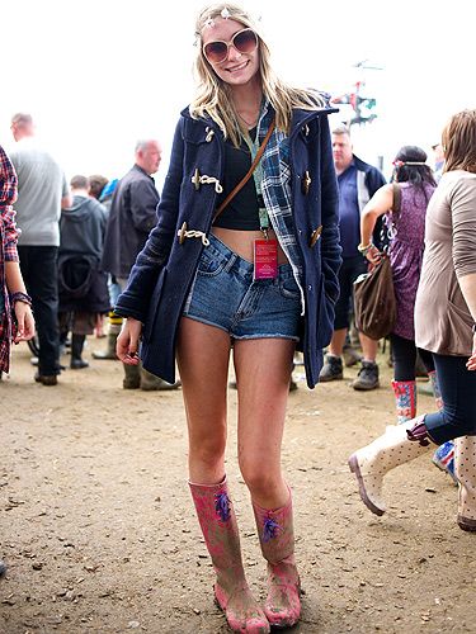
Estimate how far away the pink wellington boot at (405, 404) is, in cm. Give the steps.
Edge pixels: (403, 381), (408, 421)
True span ≈ 23.5 cm
Span in the image = √((408 - 403)² + (421 - 381)²) = 40 px
Focal length ≈ 810 px
Distance = focal length · true span / span in the image = 810 · 23.5 / 40 = 475.9 cm
